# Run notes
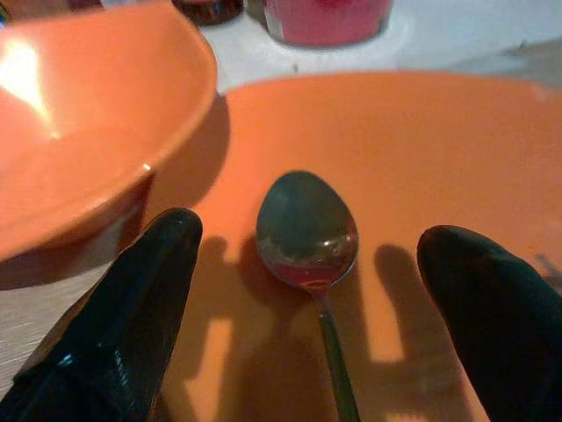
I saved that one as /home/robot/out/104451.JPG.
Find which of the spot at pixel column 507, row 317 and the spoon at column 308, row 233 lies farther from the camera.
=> Probably the spoon at column 308, row 233.
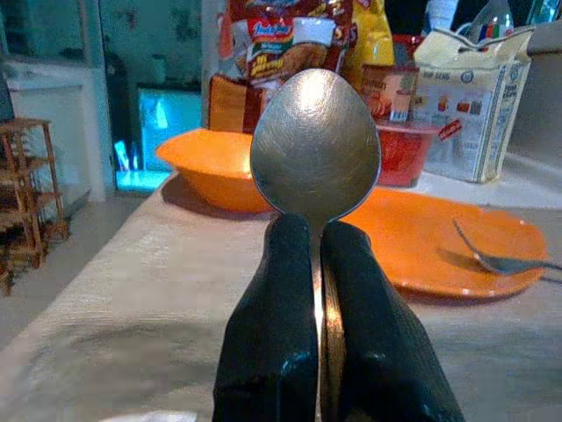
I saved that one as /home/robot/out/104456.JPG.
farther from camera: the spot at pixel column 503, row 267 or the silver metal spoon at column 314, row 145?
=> The spot at pixel column 503, row 267 is further.
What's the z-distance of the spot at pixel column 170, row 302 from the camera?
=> 8.8 inches.
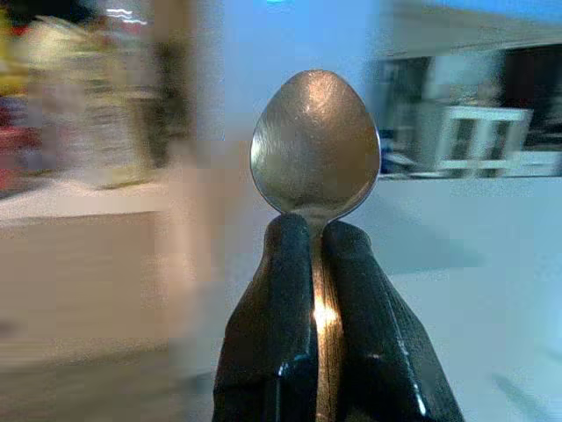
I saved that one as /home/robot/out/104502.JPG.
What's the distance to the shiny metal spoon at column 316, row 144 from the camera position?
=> It's 4.9 inches away.
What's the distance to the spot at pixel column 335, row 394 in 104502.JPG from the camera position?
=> Its depth is about 2.6 inches.
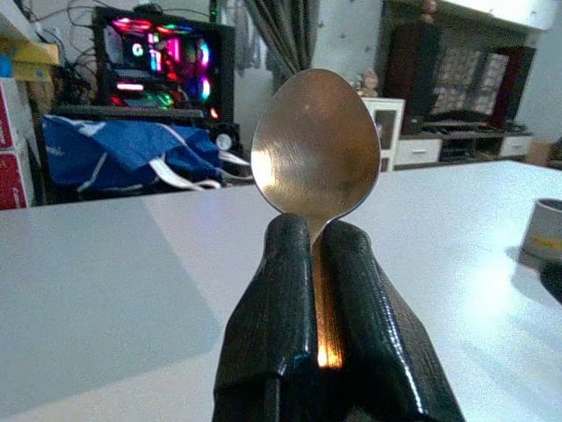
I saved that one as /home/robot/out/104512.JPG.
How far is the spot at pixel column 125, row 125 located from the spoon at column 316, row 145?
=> Roughly 29.2 inches in a straight line.
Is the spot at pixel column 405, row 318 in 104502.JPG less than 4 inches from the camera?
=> yep
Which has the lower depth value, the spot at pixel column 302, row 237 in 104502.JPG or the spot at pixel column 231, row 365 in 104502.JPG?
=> Going with the spot at pixel column 231, row 365 in 104502.JPG.
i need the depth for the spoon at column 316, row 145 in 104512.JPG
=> Estimated at 5.0 inches.
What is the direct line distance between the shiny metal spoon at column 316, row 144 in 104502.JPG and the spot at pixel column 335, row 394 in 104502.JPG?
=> About 3.2 inches.
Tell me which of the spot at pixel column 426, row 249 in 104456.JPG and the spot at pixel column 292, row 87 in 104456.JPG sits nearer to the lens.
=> Pretty sure it's the spot at pixel column 292, row 87 in 104456.JPG.
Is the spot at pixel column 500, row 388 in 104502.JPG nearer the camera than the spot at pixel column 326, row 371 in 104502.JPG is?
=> nope
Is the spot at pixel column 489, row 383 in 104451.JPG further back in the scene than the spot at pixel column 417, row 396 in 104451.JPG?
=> nope
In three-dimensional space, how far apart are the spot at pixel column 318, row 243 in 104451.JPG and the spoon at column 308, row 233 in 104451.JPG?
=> Somewhere around 0.3 inches.
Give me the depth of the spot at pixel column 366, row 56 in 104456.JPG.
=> About 23.2 inches.
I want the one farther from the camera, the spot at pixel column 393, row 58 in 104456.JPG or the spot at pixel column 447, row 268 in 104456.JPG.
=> The spot at pixel column 393, row 58 in 104456.JPG is the more distant one.
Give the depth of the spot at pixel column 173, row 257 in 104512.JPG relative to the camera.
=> Its depth is about 18.2 inches.
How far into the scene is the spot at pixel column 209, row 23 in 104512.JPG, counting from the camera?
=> It's 45.3 inches away.
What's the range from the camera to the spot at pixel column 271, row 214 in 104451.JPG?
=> The spot at pixel column 271, row 214 in 104451.JPG sits about 6.2 inches away.
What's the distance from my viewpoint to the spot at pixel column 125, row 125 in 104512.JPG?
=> Maybe 30.1 inches.
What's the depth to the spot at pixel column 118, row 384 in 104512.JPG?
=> I'd say 10.6 inches.
